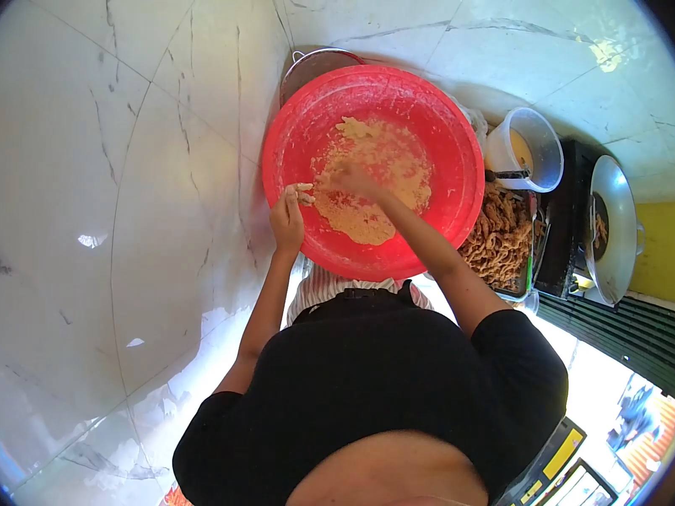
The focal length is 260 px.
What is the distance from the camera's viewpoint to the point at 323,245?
20.71 inches

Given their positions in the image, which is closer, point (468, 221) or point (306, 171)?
point (468, 221)

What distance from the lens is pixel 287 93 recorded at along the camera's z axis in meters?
0.479

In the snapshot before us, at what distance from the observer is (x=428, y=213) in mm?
599

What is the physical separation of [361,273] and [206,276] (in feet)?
0.907

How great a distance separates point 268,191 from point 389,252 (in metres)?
0.289

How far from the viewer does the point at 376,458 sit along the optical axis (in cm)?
13.5

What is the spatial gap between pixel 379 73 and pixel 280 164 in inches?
11.30

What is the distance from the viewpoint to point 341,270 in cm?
49.2

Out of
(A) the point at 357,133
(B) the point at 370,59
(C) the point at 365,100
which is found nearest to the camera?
(B) the point at 370,59

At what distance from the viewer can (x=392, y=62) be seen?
455 millimetres

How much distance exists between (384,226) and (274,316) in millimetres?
347

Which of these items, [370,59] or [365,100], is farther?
[365,100]

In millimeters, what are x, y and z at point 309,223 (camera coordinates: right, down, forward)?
(-62, -64, 565)

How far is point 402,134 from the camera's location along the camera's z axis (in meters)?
0.596

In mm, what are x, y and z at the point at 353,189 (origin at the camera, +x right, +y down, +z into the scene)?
(33, -125, 500)

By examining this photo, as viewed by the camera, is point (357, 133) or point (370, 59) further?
point (357, 133)

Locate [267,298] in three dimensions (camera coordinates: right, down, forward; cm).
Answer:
(-11.9, 7.9, 43.1)

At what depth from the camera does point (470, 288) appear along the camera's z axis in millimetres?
323

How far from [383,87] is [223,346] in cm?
63.3

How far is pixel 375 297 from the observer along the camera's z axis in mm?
418

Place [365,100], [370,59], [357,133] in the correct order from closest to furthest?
1. [370,59]
2. [365,100]
3. [357,133]

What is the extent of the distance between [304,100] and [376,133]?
8.73 inches
